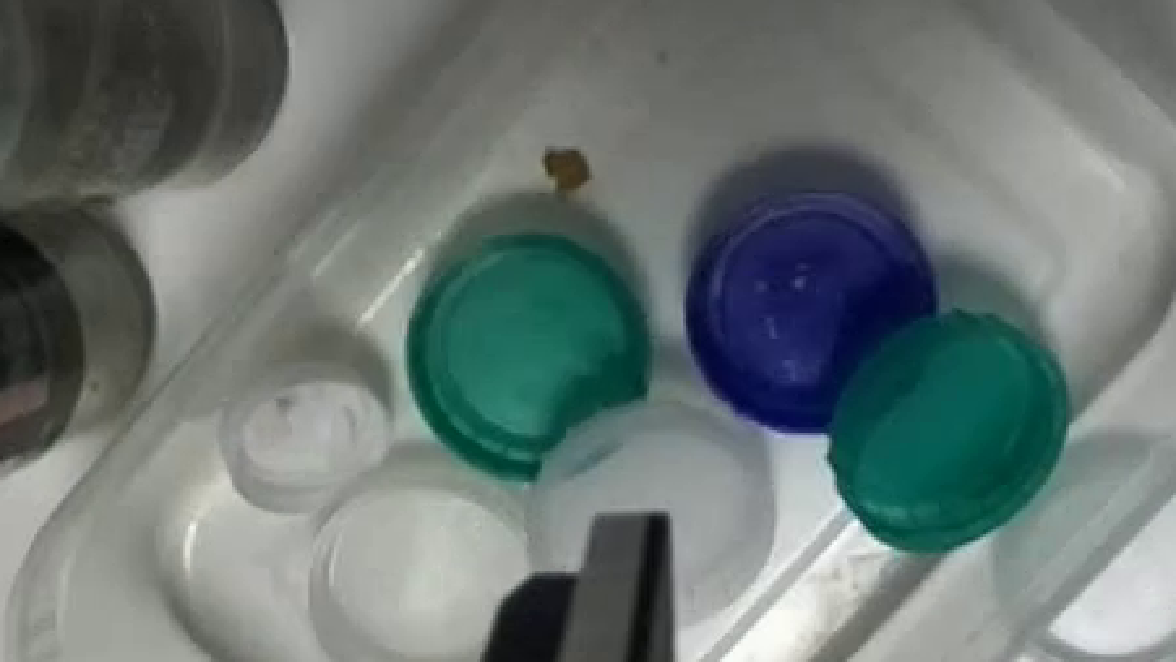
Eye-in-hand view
- Could you tell me the width of the green cap @ <950, 428>? Tell me briefly.
- Roughly 0.033 m.
- Find the depth of the green cap @ <950, 428>. Tell me briefly.
- The depth is 0.270 m.
